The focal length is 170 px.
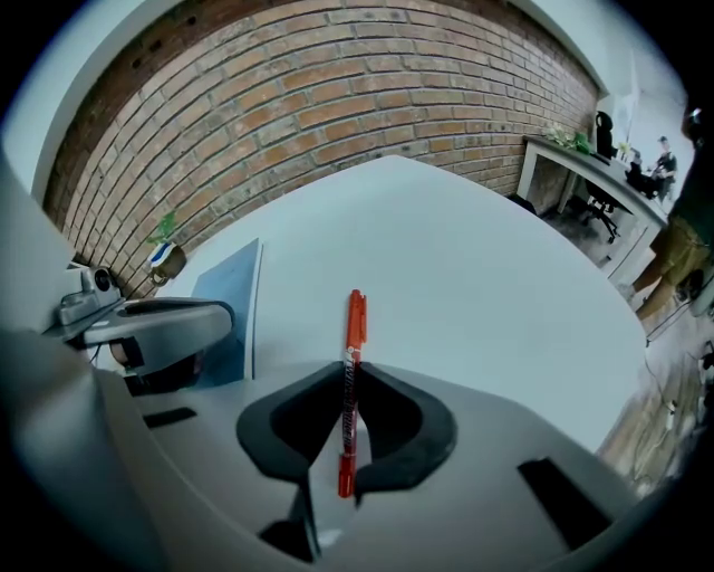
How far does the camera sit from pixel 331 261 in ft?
0.609

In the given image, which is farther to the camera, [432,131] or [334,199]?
[432,131]

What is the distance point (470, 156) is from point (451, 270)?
795mm

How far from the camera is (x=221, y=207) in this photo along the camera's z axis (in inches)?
17.67

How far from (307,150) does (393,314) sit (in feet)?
1.775

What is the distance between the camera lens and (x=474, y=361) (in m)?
0.094

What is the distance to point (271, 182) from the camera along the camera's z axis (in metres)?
0.458

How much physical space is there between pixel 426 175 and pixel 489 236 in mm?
189

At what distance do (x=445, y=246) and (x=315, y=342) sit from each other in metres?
0.155

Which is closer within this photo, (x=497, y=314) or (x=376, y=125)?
(x=497, y=314)

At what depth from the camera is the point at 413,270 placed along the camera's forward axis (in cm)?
15.1

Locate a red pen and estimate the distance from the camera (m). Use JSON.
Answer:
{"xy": [354, 359], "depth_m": 0.116}

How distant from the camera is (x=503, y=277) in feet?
0.399

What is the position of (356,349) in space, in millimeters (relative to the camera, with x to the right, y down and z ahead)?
(1, 51, 123)

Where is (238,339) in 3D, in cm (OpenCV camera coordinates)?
(-11.3, 5.6, 14.0)

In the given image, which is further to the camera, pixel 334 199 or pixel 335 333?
pixel 334 199

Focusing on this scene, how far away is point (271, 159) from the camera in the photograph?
0.410m

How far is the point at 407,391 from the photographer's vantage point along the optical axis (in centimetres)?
6.8
